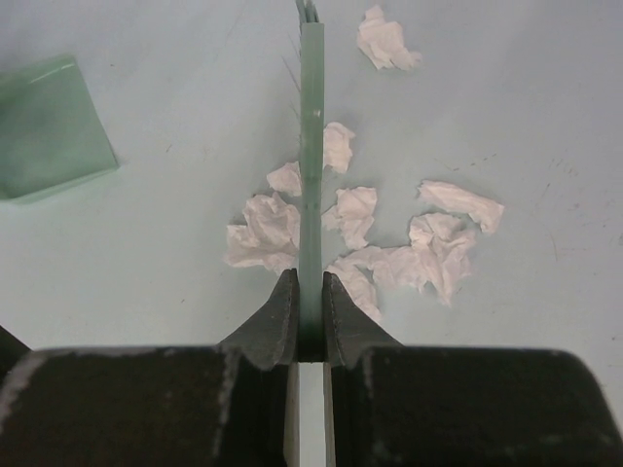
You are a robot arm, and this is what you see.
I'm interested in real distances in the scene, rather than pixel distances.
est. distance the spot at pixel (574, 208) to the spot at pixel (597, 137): 8.7 cm
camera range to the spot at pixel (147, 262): 37.9 cm
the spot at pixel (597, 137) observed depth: 41.1 cm
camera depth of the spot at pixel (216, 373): 4.1 cm
